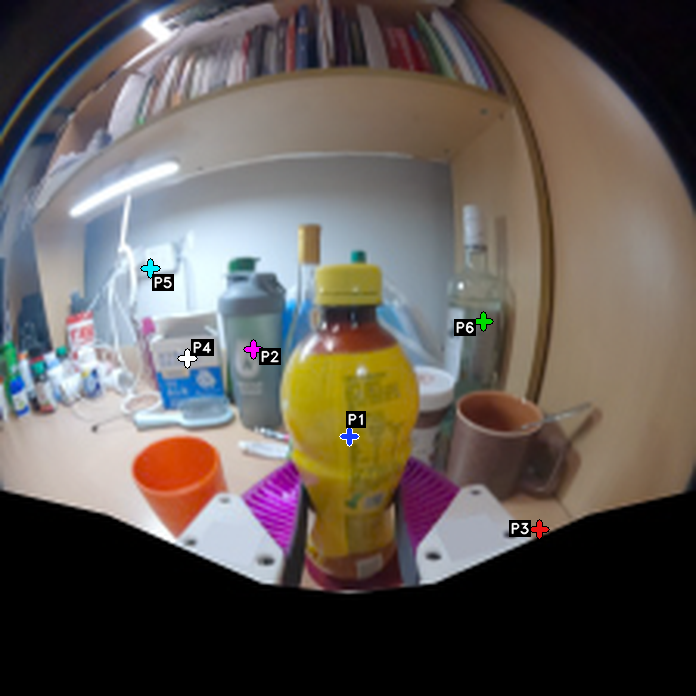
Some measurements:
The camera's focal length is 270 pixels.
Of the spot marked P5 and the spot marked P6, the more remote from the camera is the spot marked P5.
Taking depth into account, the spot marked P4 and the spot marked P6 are 17.6 inches apart.
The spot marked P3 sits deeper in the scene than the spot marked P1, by 2.9 inches.
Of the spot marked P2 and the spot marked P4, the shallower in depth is the spot marked P2.
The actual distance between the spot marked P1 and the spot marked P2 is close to 10.9 inches.
